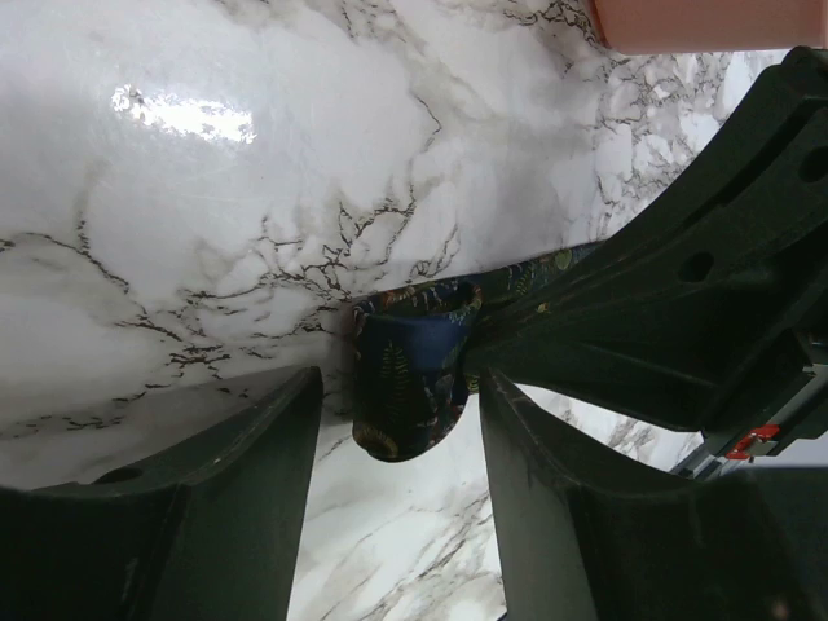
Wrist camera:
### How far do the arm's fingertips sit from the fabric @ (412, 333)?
1.8 centimeters

